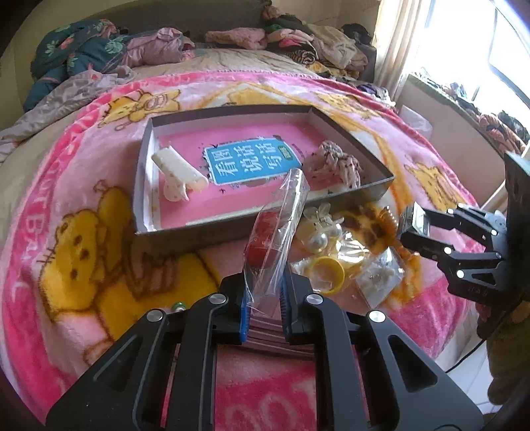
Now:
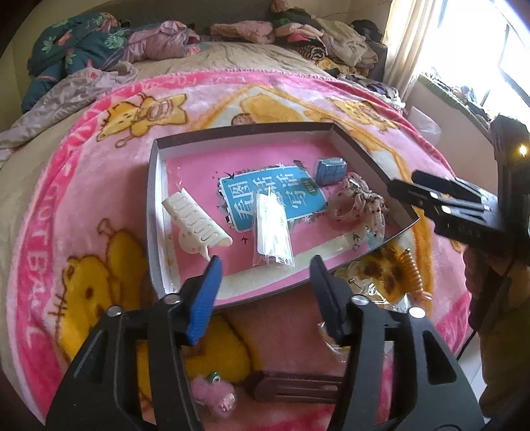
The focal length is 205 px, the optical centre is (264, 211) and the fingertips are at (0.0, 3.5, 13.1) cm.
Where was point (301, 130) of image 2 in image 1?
[281, 112]
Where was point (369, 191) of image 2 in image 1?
[342, 152]
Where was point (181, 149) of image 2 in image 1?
[172, 127]
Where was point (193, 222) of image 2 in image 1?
[175, 167]
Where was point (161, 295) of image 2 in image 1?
[140, 230]
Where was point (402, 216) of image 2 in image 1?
[379, 178]
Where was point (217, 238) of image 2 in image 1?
[194, 177]
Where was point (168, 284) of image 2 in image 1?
[149, 224]
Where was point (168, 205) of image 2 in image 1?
[156, 157]
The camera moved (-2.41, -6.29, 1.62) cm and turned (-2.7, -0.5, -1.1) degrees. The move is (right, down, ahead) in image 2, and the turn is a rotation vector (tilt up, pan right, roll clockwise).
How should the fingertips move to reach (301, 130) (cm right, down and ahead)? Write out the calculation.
Match in image 1: (281, 112)
Lens distortion: too large to triangulate
Depth ≈ 31.9 cm
Right of the camera ≈ 6.2 cm
Down from the camera ≈ -13.5 cm
From the fingertips = (right, down, depth) - fingertips = (6.2, -13.5, 31.9) - (0.0, 3.5, 13.1) = (6.2, -17.0, 18.8) cm
Between the fingers? no
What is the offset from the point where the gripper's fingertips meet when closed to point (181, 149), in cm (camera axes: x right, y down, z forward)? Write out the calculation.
Match in image 1: (172, 127)
Lens distortion: too large to triangulate
Depth ≈ 26.2 cm
Right of the camera ≈ -11.7 cm
Down from the camera ≈ -8.8 cm
From the fingertips = (right, down, depth) - fingertips = (-11.7, -8.8, 26.2) - (0.0, 3.5, 13.1) = (-11.7, -12.3, 13.1) cm
Between the fingers? no
